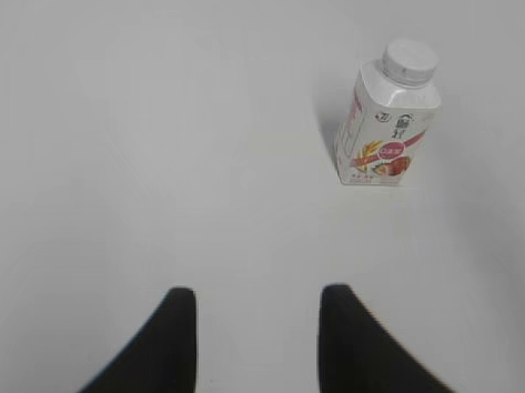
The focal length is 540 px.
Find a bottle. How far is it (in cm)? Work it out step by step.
Location: (389, 122)
Endpoints: (365, 185), (416, 41)
Size in pixels = √((416 − 365)² + (185 − 41)²) = 153 px
Real size ≈ 10.4 cm
Distance = focal length × real size ÷ size in pixels = 540 × 10.4 ÷ 153 = 36.7 cm
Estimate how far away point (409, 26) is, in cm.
55.3
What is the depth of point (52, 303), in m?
0.308
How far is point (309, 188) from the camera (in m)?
0.386
